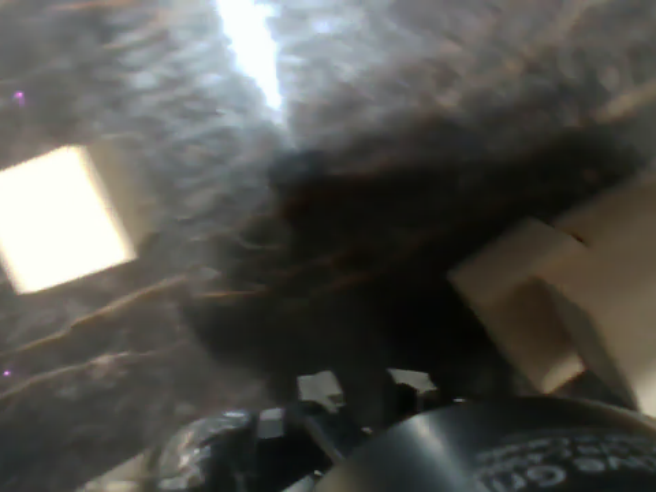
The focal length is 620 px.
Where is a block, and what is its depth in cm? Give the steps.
Position in the image: (62, 213)
Edges: (40, 157), (85, 275)
Size in pixels = sqrt((85 - 40)**2 + (275 - 157)**2) = 126 px
True size ~ 5.2 cm
Distance = focal length * true size / size in pixels = 620 * 5.2 / 126 = 25.6 cm
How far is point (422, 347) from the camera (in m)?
0.317
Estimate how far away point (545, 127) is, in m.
0.287
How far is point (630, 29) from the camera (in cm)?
27.5
